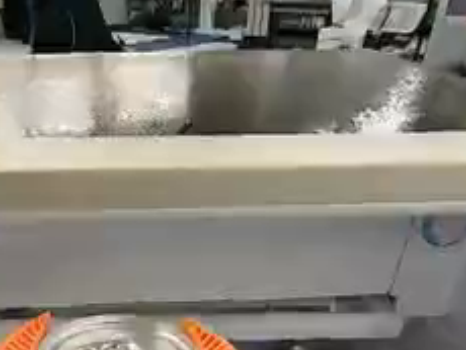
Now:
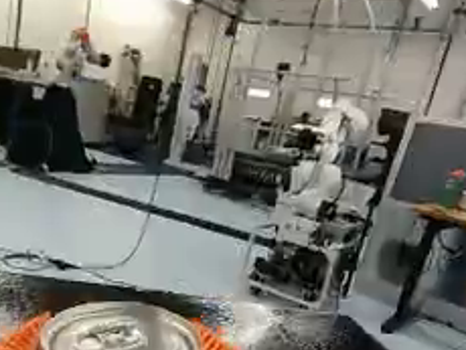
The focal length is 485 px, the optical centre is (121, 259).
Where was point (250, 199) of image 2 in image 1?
[290, 51]
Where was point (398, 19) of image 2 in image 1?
out of view
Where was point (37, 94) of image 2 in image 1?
out of view
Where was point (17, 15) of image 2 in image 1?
out of view
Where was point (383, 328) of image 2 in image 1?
hidden
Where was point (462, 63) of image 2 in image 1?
out of view
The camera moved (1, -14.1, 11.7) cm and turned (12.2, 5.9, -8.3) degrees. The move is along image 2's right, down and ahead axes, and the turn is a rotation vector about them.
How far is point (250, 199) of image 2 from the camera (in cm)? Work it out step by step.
In image 1: (290, 51)
Lens distortion: small
Without the rotation = (290, 51) rotated by (-12.2, -5.9, 8.3) degrees = (246, 189)
Shift in y = 189 − 199 = -10 px
Pixels from centre = 189 − 259 = -70 px
Depth = (focal length × move down − pixels from centre × move ahead) ÷ shift = (485 × (-14.1) − (-70) × 11.7) ÷ (-10) = (-6838.5 − (-819)) ÷ (-10) = -6019.5 ÷ (-10) = 602.0 cm
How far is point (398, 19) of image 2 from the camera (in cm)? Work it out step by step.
In image 1: out of view, so can't triangulate
Estimated depth ≈ 685.3 cm
